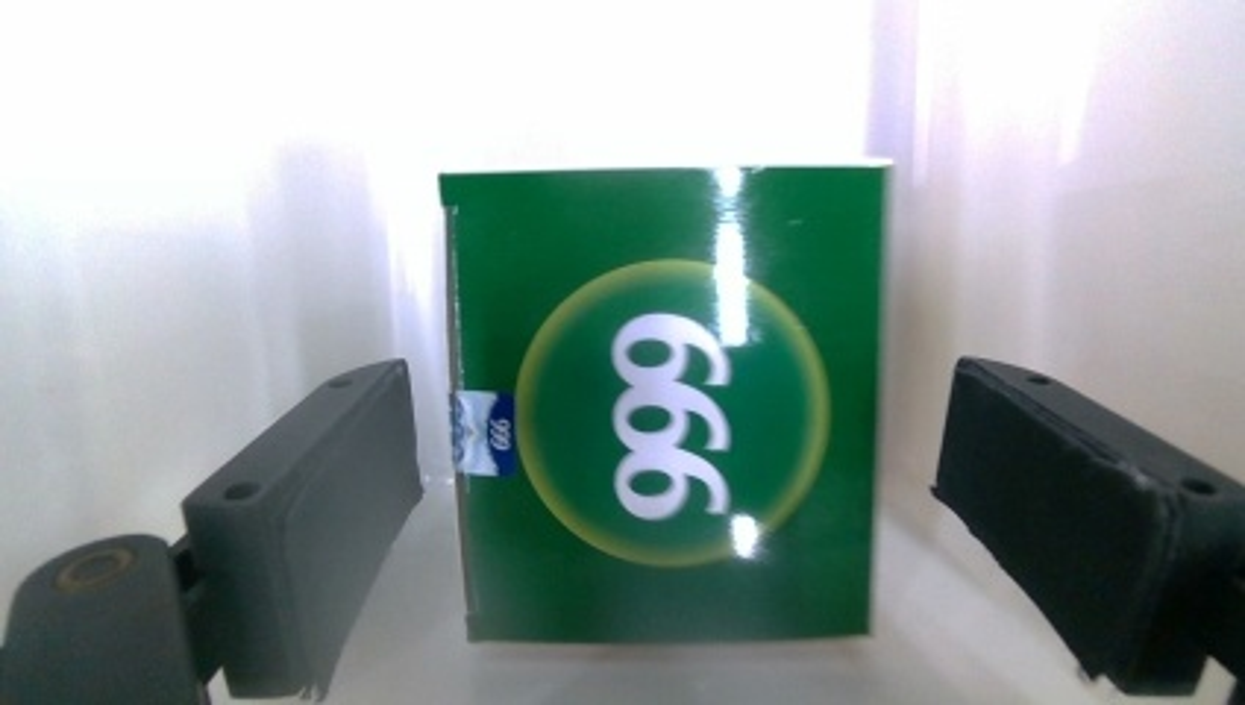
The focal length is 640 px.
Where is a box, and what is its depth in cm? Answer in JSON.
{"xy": [668, 289], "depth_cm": 10.4}
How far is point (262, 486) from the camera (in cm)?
6.5
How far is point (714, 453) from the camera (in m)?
0.107
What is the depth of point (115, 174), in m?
0.193
